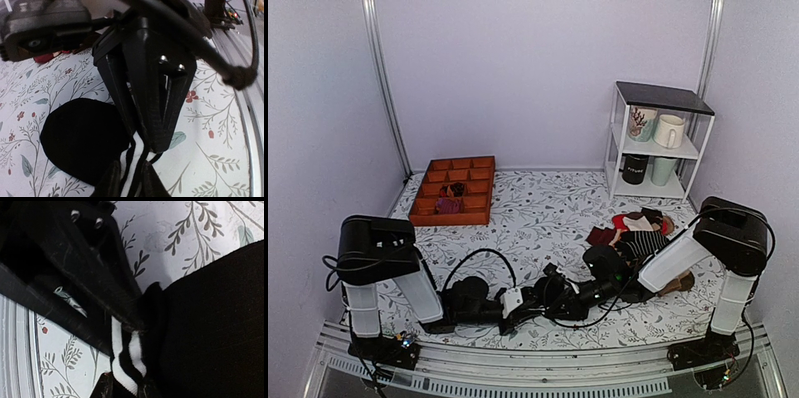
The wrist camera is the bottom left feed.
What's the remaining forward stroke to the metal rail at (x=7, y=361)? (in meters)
Approx. 0.066 meters
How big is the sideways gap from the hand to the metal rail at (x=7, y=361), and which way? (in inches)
5.0 inches left
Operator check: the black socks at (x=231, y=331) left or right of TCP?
Right
